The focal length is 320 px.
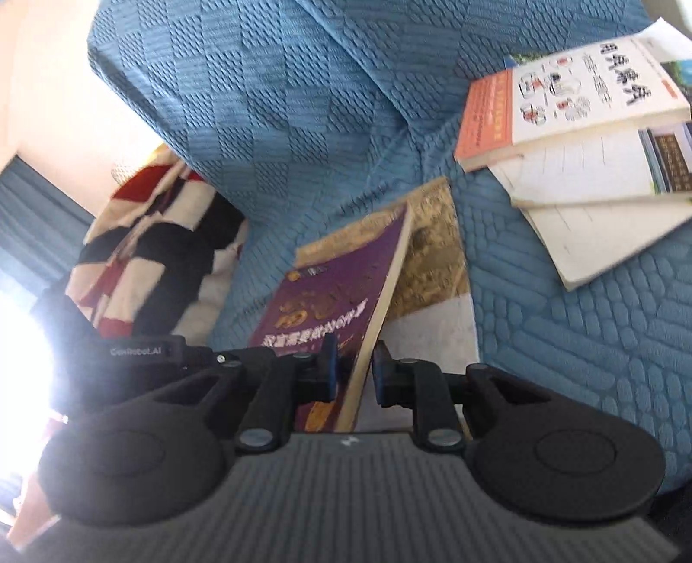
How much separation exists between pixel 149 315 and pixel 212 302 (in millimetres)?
114

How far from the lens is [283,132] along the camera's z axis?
0.43 m

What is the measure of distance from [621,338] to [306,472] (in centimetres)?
17.4

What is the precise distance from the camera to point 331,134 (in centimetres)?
41.3

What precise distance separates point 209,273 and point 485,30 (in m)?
0.55

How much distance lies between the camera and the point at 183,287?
1.561 ft

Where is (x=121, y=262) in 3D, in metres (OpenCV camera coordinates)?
(-0.412, -0.021, 0.463)

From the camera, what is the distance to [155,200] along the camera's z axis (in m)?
0.56

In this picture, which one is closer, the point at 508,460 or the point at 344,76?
the point at 508,460

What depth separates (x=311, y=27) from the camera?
0.30 metres

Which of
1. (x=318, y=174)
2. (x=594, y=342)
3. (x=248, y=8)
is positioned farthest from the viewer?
(x=318, y=174)

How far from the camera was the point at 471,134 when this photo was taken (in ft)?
0.91

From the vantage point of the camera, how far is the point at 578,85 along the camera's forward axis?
210 mm

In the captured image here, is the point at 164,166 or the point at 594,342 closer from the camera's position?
the point at 594,342

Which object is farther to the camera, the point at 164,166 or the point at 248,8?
the point at 164,166

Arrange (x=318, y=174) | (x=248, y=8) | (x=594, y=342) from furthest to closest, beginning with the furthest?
(x=318, y=174) > (x=248, y=8) > (x=594, y=342)

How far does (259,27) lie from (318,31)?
8.2 cm

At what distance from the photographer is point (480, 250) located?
0.23 m

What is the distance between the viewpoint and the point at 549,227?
18.9 cm

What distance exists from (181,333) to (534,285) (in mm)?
479

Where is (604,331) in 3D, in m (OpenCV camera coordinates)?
(0.140, 0.032, 0.137)

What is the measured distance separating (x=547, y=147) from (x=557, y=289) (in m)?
0.13

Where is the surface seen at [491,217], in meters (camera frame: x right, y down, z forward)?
(0.110, -0.045, 0.235)
